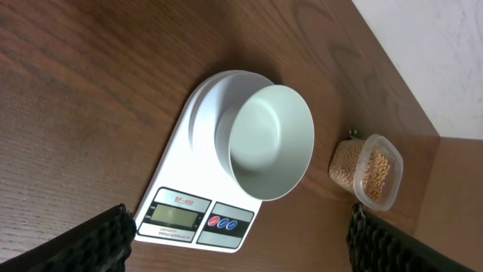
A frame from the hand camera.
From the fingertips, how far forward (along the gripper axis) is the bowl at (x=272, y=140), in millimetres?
203mm
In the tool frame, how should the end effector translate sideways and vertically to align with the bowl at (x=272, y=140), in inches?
right: 1.4in, down: 2.7in
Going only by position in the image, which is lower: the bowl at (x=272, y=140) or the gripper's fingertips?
the gripper's fingertips
